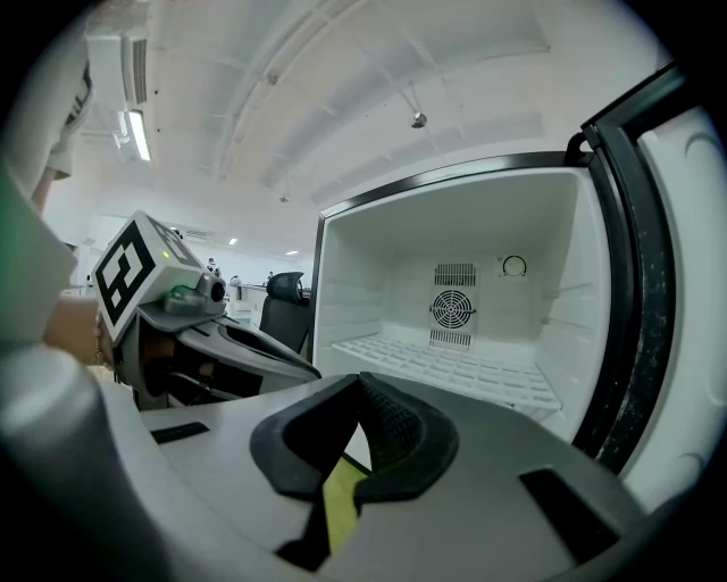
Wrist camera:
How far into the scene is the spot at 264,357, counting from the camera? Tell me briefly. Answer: It's about 0.11 metres away.
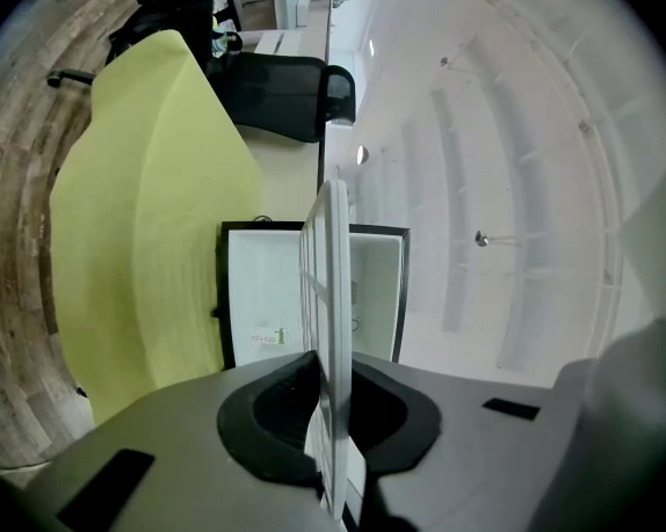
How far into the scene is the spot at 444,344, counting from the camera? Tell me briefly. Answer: It's about 2.60 metres away.
